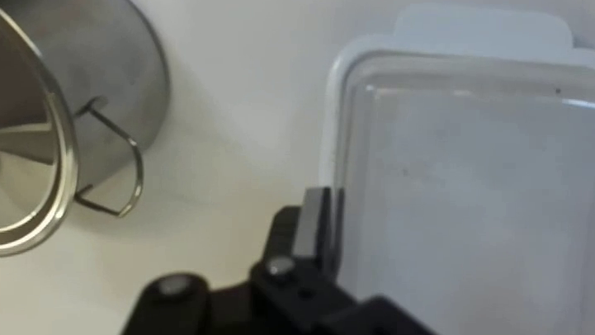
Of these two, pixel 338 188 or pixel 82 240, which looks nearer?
pixel 338 188

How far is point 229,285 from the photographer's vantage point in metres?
0.31

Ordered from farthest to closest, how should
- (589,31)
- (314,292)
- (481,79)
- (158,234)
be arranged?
1. (158,234)
2. (589,31)
3. (481,79)
4. (314,292)

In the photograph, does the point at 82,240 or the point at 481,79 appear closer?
the point at 481,79

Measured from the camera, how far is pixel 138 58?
248 millimetres

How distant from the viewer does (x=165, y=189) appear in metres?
0.29

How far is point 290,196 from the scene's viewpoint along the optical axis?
274 mm

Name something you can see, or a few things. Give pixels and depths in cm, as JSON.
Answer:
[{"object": "food container", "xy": [495, 130], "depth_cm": 16.6}, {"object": "whitish lid", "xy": [481, 29], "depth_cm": 20.9}]

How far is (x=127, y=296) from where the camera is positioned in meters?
0.33

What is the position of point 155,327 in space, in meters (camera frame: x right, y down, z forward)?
(-0.023, 0.026, 0.103)

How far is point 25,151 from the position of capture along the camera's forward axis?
21.4 cm

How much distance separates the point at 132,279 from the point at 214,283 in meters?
0.05

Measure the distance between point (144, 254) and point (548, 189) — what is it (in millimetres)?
214

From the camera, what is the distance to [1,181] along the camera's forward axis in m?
0.22

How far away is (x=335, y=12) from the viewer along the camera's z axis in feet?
0.77

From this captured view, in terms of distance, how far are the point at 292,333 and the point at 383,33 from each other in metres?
0.15

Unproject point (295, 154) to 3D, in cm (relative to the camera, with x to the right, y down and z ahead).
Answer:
(-0.1, -0.6, 26.5)

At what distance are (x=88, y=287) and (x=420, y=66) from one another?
0.24m
